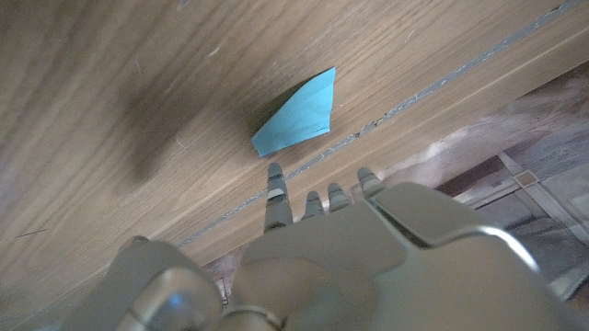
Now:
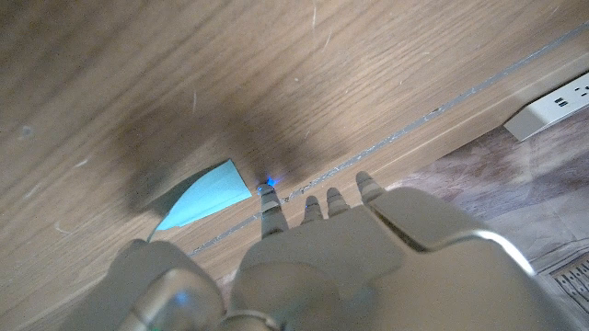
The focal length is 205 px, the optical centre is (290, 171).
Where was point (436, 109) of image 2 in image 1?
[556, 9]
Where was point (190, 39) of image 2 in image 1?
out of view
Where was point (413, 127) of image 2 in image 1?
[517, 38]
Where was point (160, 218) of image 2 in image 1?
[252, 140]
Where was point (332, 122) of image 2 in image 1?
[440, 19]
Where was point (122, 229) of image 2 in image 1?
[222, 149]
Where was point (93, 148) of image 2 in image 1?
[227, 31]
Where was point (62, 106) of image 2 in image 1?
out of view
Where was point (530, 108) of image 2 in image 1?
out of view
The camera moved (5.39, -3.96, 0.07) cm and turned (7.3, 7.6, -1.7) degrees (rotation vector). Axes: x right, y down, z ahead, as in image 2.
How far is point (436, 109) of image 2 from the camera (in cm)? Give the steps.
Same point in image 1: (556, 9)
Lens distortion: small, but non-square pixels can throw off triangulation
Depth by eye ≈ 24.2 cm
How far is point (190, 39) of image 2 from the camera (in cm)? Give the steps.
Same point in image 1: out of view, so can't triangulate
Depth by eye ≈ 8.1 cm
